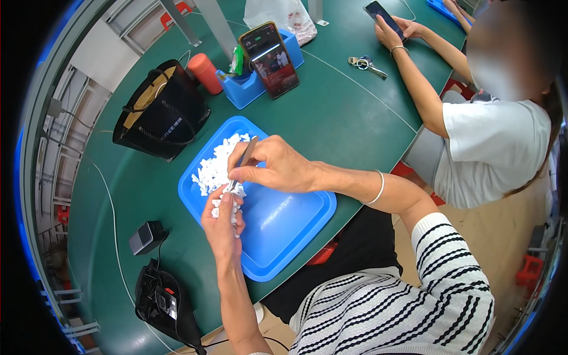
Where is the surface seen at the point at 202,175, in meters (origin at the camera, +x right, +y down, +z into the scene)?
(-0.198, 0.001, 0.359)

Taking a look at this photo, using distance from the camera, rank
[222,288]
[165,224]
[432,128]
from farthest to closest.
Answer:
[165,224]
[432,128]
[222,288]

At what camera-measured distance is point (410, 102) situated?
13.59 inches

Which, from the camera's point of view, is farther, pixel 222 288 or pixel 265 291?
pixel 265 291

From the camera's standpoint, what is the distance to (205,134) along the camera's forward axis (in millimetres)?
399

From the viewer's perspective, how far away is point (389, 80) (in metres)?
0.365

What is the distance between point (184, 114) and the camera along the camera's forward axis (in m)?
0.323

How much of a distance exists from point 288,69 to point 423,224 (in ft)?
1.293

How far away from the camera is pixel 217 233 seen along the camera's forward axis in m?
0.256

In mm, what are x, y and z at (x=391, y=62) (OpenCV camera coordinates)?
(265, -310, 373)

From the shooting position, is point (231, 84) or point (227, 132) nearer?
point (231, 84)

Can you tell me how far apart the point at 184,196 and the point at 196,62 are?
0.969ft

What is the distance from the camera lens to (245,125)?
0.359 meters

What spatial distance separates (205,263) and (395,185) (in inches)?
16.75

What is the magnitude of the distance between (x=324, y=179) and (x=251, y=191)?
0.165 m

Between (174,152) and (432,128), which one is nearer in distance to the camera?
(432,128)

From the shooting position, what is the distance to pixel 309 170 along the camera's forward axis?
24.2cm

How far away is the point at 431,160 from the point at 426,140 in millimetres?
71

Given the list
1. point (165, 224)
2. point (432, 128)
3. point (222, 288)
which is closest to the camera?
point (222, 288)

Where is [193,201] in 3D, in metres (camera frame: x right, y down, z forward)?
(-0.216, 0.055, 0.345)

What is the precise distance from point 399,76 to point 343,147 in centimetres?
26.3

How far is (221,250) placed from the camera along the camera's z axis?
25.1 centimetres

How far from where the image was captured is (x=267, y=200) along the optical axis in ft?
1.125
